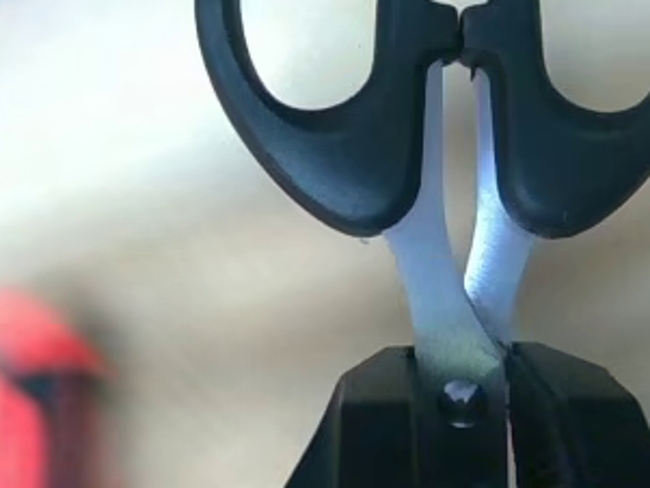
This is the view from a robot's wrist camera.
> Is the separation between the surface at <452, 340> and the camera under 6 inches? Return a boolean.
true
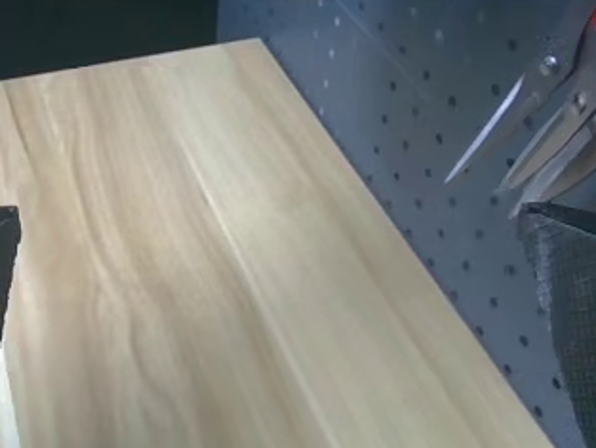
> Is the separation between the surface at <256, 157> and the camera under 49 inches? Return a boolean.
true
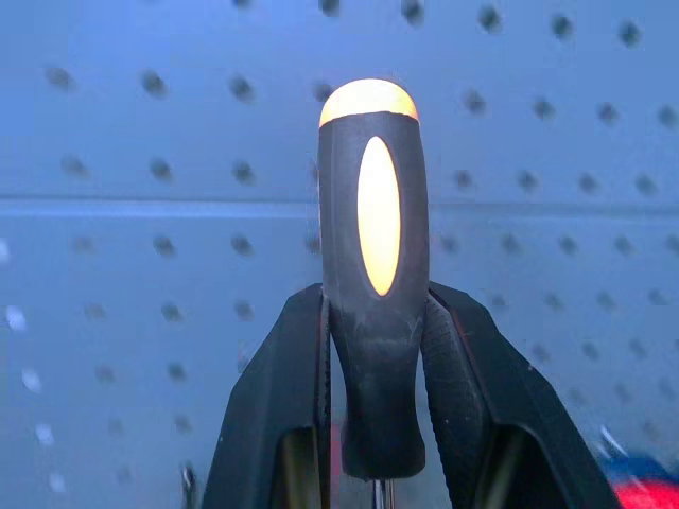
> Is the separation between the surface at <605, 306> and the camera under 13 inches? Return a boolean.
true
